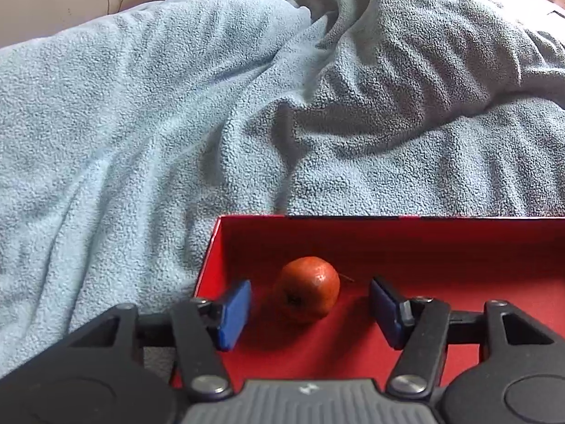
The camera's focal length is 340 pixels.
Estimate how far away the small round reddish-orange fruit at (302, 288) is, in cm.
14.3
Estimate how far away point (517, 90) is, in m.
0.25
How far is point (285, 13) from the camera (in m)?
0.37
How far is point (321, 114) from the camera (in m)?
0.23
